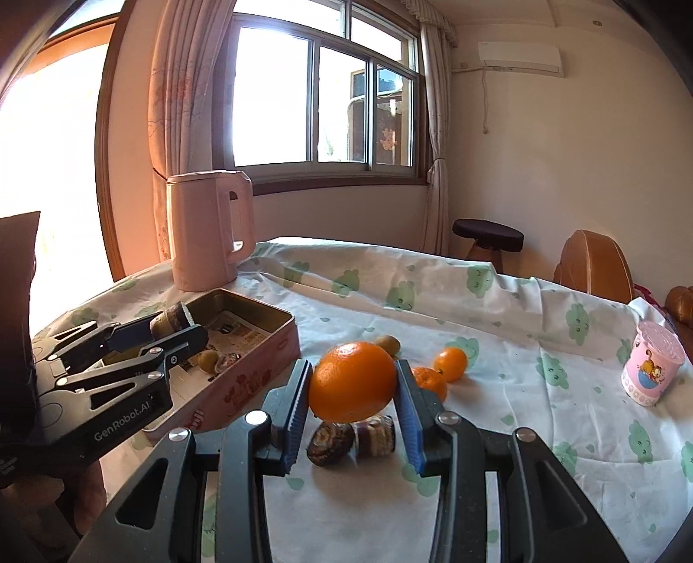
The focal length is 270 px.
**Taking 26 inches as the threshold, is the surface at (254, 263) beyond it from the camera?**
no

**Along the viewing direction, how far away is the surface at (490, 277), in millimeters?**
364

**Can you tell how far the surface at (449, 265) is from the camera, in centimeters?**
39.3

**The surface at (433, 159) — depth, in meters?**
2.015

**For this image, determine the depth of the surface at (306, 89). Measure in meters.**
1.195

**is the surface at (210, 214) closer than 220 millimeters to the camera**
no

